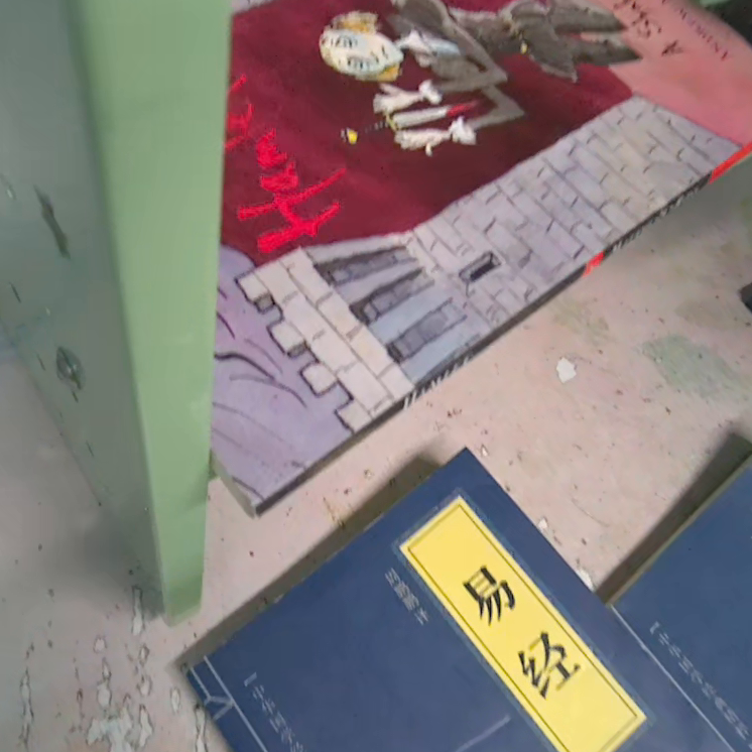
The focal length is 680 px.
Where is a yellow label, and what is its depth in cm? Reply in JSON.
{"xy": [585, 712], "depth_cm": 22.7}
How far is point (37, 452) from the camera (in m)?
0.260
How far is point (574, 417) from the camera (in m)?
0.298
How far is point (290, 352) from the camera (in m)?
0.138
